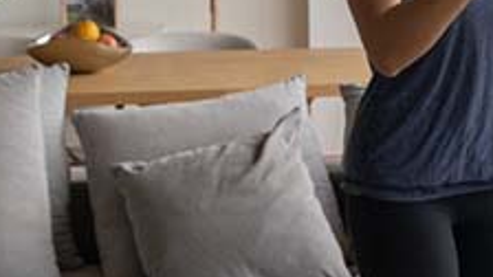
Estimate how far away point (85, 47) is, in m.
3.973
